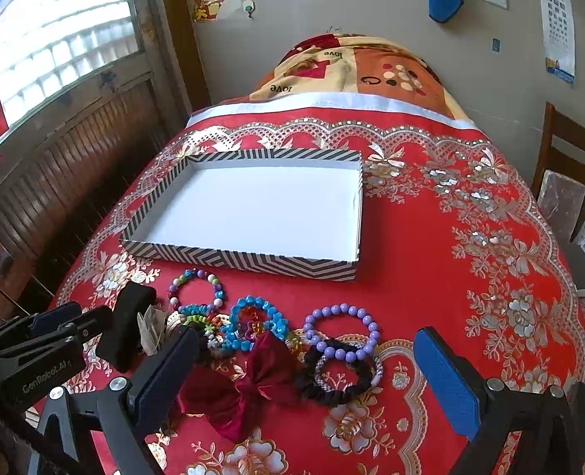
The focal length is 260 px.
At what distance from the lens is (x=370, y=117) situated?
1.545 ft

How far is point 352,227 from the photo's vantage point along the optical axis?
1.042 feet

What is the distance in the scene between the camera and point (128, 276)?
0.312 meters

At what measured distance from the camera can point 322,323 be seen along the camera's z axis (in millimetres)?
238

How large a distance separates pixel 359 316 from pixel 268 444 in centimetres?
14.7

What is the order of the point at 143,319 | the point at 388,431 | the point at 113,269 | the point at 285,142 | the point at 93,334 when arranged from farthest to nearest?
the point at 285,142
the point at 113,269
the point at 143,319
the point at 388,431
the point at 93,334

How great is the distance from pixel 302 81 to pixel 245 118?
0.171 meters

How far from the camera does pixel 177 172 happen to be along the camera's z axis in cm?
43.5

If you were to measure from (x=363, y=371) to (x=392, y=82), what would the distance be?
610 millimetres

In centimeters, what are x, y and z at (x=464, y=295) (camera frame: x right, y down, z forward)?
(19.0, 6.1, 23.3)

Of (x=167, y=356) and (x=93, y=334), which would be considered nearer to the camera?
(x=167, y=356)

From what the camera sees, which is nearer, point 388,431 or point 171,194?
point 388,431

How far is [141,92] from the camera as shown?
0.581 metres

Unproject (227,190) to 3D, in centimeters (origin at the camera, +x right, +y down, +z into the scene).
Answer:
(-10.7, -7.7, 40.8)

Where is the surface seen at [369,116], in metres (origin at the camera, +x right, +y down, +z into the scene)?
(0.156, -0.253, 0.472)

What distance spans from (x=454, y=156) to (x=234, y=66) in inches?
30.33

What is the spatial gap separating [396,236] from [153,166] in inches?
21.42

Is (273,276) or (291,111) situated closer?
(273,276)

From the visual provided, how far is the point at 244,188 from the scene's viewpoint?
0.404m

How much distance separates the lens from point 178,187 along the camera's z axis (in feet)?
1.428

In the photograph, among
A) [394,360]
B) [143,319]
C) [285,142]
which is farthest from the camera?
[285,142]

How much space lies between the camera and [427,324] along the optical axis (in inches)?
8.64

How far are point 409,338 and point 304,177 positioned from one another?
0.287m
